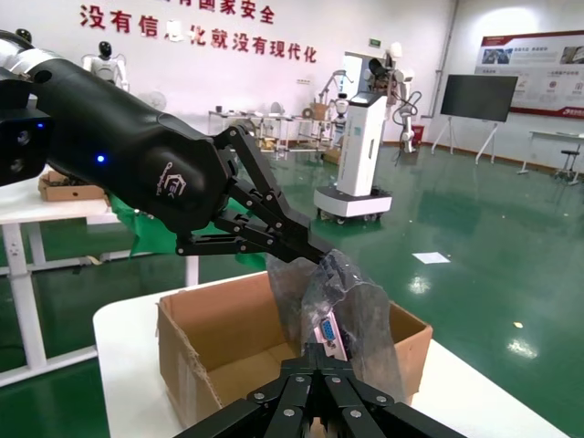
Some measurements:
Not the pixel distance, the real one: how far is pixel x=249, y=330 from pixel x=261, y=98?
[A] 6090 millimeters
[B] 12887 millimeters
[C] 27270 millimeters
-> A
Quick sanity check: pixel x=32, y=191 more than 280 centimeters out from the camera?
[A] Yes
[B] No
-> B
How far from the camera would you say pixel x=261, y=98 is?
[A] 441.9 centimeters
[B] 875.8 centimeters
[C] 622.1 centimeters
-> C
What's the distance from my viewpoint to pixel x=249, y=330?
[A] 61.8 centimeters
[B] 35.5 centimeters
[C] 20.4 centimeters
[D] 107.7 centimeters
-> A
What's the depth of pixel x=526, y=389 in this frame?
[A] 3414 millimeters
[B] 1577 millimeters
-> B
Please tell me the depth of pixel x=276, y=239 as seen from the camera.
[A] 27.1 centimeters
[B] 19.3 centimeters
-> A
